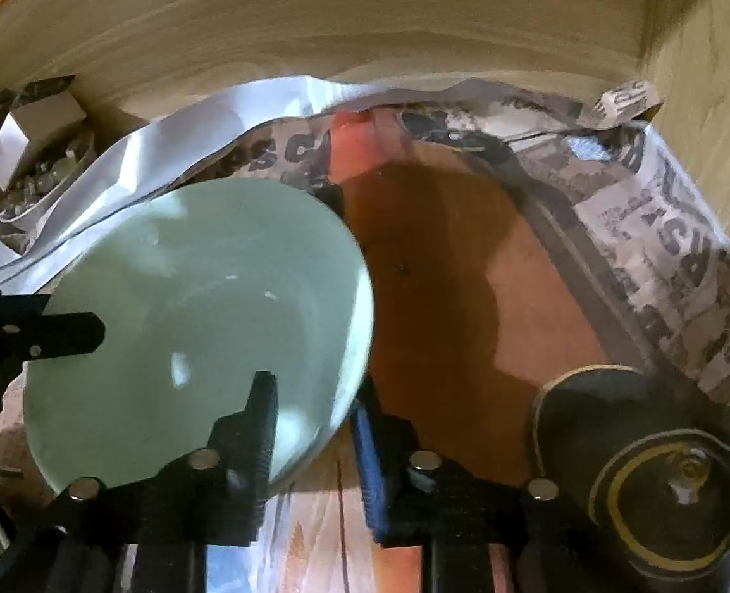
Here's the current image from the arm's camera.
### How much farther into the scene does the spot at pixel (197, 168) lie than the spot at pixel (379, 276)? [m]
0.058m.

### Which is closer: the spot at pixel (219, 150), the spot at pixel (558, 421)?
The spot at pixel (558, 421).

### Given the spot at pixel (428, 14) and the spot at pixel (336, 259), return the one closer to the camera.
The spot at pixel (336, 259).

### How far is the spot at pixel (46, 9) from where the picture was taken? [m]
0.145m.

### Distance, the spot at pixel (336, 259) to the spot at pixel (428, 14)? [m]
0.158m.

